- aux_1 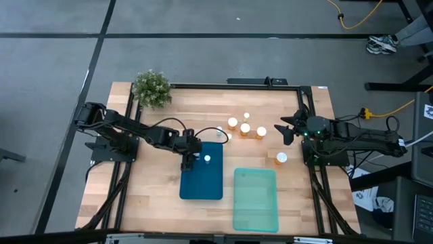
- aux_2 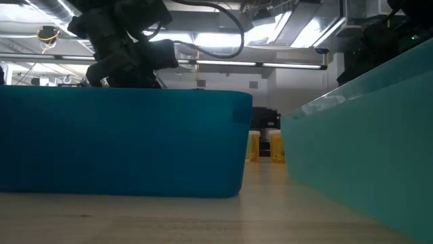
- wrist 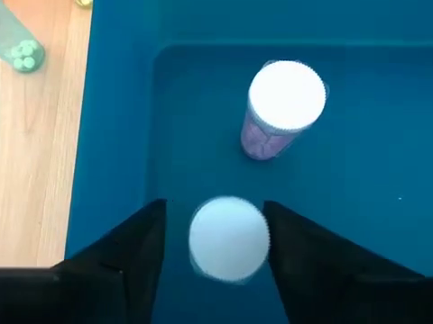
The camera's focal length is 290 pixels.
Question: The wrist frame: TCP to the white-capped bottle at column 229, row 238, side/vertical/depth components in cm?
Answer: Approximately 0.3 cm to the right, 0.0 cm down and 1.5 cm back.

